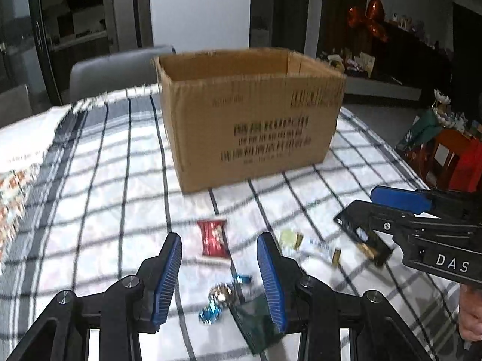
> What's the red packet @ (x=213, y=237)'s width?
Something like 2.6 centimetres.
> How far is the red packet @ (x=213, y=237) from where the picture was taken?
I'd estimate 23.9 centimetres.
